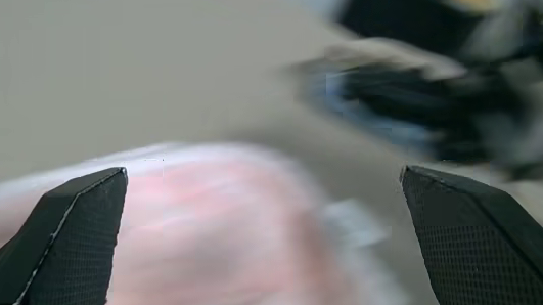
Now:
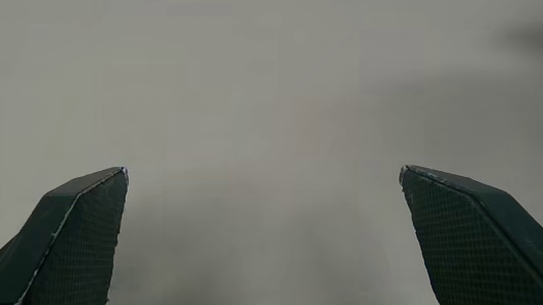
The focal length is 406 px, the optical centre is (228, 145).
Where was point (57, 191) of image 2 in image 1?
on the gripper
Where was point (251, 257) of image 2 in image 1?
out of view
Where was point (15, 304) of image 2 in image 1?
on the gripper
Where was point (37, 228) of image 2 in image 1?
on the gripper
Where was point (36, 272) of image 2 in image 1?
on the gripper
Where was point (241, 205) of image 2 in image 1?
hidden
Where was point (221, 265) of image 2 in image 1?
out of view
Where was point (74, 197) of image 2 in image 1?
on the gripper
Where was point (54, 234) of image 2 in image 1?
on the gripper
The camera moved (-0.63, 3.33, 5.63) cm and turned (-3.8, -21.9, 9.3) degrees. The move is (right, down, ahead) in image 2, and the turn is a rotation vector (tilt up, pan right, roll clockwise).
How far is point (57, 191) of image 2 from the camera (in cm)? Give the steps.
Same point in image 1: it moves with the camera, so can't triangulate
Depth by eye ≈ 7.8 cm
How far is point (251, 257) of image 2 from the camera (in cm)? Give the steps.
Same point in image 1: out of view, so can't triangulate
Depth by eye ≈ 12.7 cm
